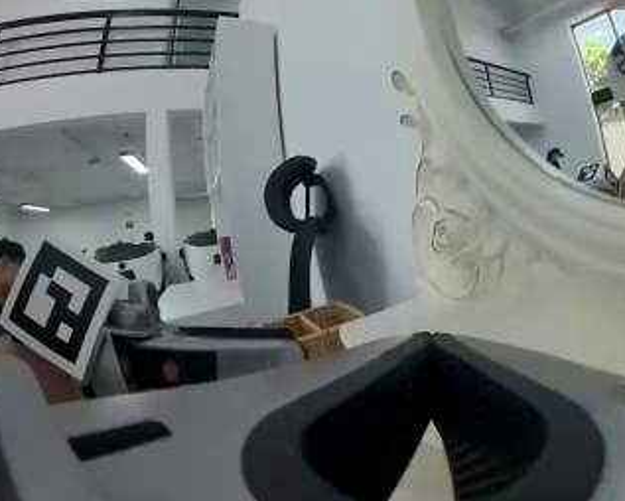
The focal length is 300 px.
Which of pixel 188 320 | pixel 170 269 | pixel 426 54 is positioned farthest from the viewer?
pixel 170 269

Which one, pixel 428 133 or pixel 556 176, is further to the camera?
pixel 428 133

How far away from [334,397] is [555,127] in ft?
0.915

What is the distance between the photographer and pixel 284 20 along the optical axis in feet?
3.505

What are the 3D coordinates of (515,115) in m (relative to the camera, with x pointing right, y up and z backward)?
(0.193, 0.133, -0.226)

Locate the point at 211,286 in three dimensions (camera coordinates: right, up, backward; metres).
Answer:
(-0.552, -0.202, -1.746)

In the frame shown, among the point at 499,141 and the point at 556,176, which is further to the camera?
the point at 499,141

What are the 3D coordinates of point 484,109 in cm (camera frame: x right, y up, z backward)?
(17.1, 14.7, -25.1)

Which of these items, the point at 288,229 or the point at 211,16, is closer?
the point at 288,229

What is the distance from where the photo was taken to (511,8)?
0.646 ft

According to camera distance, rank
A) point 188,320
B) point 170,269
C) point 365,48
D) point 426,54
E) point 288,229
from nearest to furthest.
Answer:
point 426,54, point 365,48, point 288,229, point 188,320, point 170,269

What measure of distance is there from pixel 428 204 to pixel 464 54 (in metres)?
0.191

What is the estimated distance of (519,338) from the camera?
0.245 metres

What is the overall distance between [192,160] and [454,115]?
347.6cm

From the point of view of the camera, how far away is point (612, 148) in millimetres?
147

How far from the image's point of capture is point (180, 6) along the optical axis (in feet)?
11.545

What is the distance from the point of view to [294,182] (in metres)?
0.718

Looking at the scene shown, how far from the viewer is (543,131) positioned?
7.96 inches

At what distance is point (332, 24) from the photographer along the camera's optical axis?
61.8 cm

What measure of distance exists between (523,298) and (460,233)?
9.5 centimetres

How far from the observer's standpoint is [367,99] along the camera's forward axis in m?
0.522

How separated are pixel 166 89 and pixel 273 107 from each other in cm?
265.3

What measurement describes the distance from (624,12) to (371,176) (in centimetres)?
48.1
